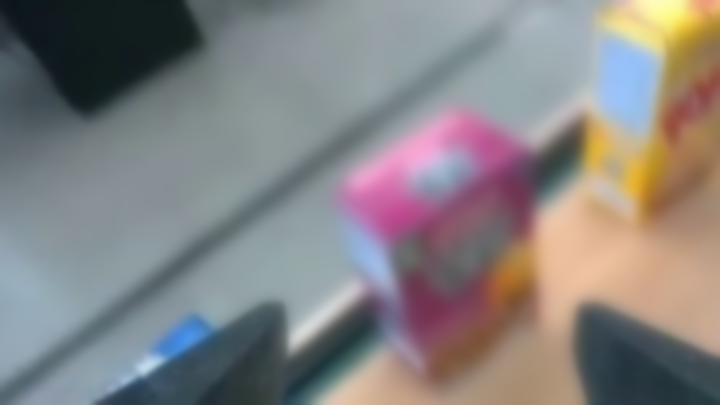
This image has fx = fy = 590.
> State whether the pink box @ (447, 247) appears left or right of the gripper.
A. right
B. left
A.
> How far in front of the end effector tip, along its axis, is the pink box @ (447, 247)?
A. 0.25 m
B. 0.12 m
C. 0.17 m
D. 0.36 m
B.
